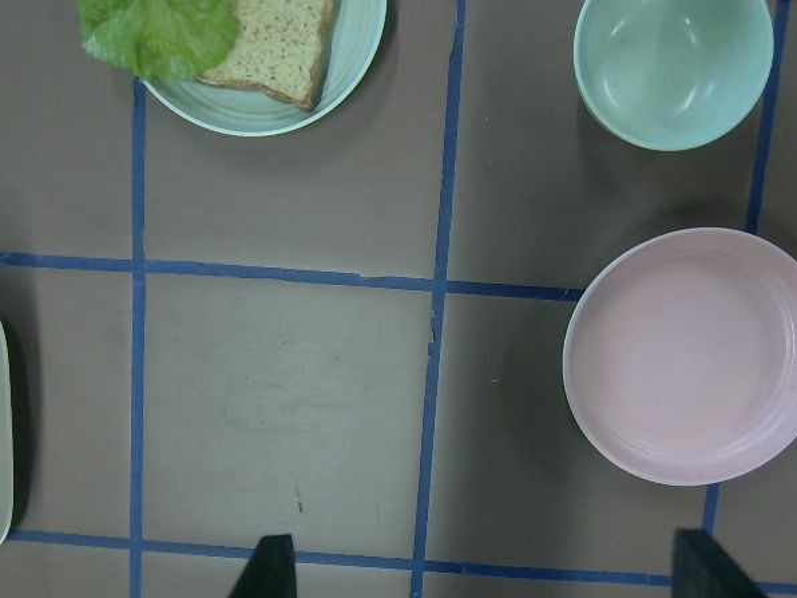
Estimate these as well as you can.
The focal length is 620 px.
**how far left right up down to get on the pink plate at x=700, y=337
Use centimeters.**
20 centimeters to the right and 1 centimeter up

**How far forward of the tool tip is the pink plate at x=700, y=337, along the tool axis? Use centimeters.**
34 centimeters

